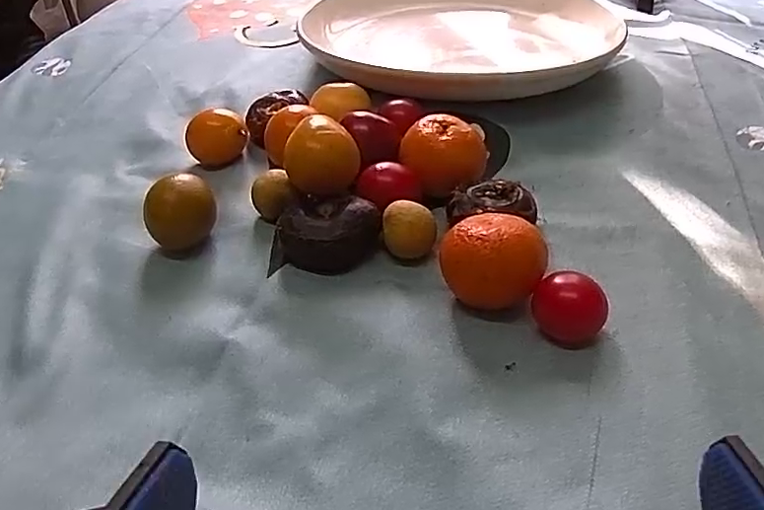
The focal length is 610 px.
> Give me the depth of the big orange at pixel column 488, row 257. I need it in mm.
It's about 240 millimeters away.
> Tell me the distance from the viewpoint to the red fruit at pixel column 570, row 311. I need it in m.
It's about 0.232 meters away.
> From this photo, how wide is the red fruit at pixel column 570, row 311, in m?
It measures about 0.031 meters.
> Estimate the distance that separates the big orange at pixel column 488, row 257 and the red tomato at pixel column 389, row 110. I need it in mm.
That's roughly 145 millimeters.
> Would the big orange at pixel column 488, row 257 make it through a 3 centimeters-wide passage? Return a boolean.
False
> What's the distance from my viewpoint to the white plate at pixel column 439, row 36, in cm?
The depth is 47.4 centimeters.
